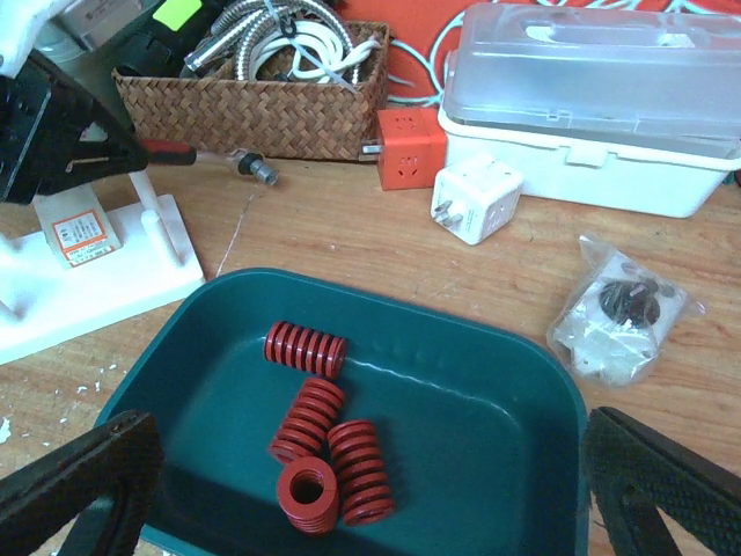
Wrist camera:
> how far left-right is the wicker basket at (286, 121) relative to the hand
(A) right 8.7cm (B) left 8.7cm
B
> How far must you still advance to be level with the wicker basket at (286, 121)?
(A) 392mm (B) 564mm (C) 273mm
A
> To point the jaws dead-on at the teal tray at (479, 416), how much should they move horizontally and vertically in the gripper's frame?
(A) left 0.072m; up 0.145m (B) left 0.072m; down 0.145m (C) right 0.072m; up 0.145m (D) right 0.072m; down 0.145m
D
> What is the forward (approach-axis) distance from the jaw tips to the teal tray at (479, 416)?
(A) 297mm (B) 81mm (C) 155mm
C
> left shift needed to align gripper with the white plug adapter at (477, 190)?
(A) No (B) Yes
A
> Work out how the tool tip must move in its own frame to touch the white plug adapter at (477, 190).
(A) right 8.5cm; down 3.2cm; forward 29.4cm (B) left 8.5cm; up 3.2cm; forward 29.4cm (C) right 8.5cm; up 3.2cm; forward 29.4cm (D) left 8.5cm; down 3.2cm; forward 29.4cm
A
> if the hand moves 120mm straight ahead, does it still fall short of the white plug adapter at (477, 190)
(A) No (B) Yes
B
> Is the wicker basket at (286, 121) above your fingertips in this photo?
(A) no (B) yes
B
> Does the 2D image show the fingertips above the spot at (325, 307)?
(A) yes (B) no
B
